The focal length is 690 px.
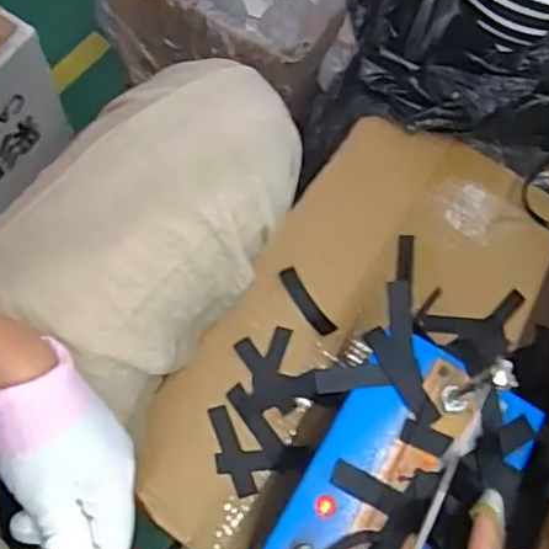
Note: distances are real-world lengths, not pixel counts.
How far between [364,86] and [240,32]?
0.270 meters

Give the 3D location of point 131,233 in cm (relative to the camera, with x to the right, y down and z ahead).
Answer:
(-8.9, -2.7, 43.4)

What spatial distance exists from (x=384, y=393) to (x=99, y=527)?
0.606 ft

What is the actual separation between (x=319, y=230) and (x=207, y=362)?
0.501 feet

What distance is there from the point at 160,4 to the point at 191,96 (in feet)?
1.752

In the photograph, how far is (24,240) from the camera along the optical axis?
43.6cm

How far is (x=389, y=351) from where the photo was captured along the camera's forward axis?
1.531 ft

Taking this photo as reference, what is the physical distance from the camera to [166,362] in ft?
1.597

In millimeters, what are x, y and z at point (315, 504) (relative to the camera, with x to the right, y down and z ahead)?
(25, 136, 433)

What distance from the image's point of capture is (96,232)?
1.433 feet

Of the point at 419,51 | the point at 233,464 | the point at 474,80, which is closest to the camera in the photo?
the point at 233,464

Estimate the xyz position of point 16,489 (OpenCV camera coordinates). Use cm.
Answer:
(-13.7, 11.3, 39.1)

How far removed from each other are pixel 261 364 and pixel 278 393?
0.026m

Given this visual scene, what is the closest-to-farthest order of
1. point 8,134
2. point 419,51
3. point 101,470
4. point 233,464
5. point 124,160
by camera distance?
point 101,470 < point 124,160 < point 233,464 < point 419,51 < point 8,134

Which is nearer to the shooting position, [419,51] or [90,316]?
[90,316]

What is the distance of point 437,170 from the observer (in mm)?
659

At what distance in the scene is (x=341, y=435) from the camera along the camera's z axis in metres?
0.446

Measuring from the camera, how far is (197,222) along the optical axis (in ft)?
1.465

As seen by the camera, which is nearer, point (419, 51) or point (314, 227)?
point (314, 227)

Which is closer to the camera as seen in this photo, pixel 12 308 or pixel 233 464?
pixel 12 308

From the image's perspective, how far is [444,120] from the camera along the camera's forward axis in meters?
0.631

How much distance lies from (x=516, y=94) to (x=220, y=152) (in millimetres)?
312

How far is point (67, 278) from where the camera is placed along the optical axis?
0.429m
